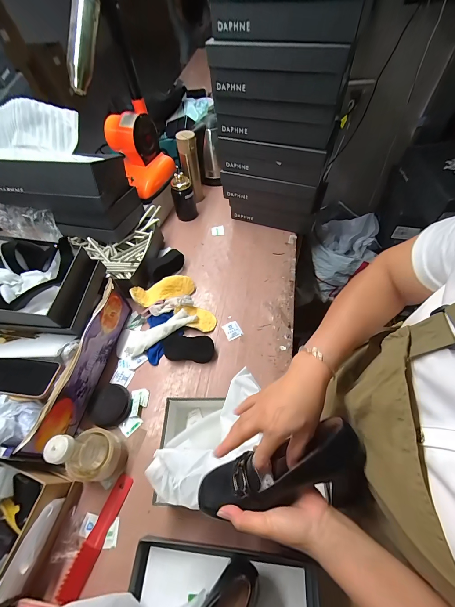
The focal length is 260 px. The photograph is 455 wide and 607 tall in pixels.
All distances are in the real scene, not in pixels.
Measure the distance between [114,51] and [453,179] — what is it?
3.339 feet

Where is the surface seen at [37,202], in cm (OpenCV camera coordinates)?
(-50.6, -26.8, 68.5)

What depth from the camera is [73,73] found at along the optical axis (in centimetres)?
58.1

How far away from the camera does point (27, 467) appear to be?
0.46 metres

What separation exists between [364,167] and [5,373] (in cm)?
127.9

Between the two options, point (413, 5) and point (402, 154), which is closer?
point (413, 5)

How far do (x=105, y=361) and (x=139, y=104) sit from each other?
0.74 meters

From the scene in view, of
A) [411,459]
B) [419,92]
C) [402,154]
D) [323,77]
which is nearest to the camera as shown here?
[411,459]

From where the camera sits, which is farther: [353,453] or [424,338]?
[353,453]

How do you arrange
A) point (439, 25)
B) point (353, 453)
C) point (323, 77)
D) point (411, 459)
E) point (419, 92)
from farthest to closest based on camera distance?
point (419, 92)
point (439, 25)
point (323, 77)
point (353, 453)
point (411, 459)

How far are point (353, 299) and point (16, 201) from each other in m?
0.85

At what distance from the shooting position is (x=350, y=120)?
2.723 ft

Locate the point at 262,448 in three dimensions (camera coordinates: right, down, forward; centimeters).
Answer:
(4.3, 17.8, 31.7)

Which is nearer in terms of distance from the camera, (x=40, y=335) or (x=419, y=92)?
(x=40, y=335)

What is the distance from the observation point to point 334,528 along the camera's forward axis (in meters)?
0.29

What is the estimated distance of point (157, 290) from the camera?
0.73 m

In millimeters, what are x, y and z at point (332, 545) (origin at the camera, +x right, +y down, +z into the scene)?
(114, 263, 280)

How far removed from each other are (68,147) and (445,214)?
101.3 cm

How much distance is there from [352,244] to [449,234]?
713 millimetres

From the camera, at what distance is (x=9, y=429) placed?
45.9 cm

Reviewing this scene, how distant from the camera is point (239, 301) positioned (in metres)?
0.76

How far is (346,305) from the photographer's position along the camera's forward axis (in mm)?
363

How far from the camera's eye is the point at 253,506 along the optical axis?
317mm
